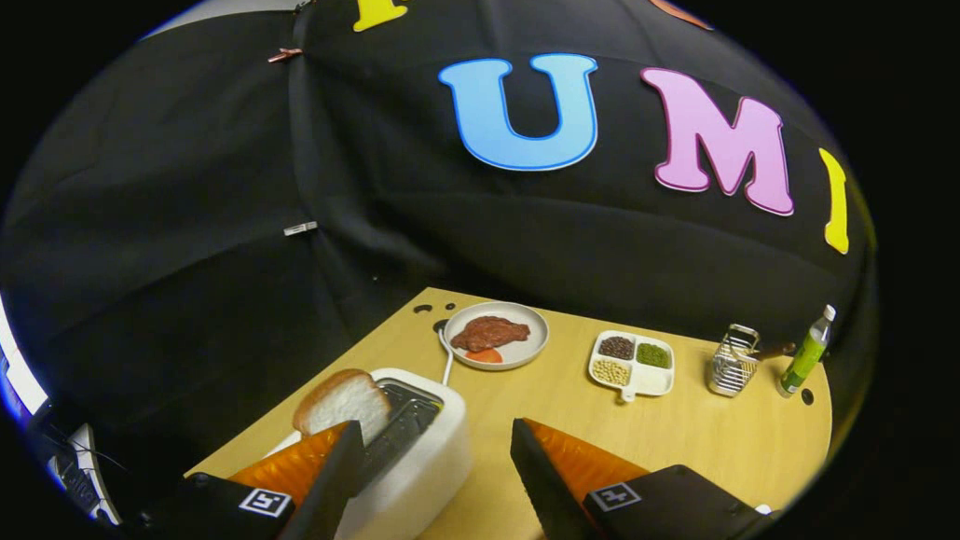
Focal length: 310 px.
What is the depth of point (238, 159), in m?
0.563
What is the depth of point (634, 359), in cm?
45.6
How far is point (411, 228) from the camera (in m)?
0.789
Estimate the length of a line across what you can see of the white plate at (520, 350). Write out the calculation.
Real size ≈ 20.4 cm
Edge pixels: (445, 335), (547, 335)
Size in the image = 547 - 445 = 102 px
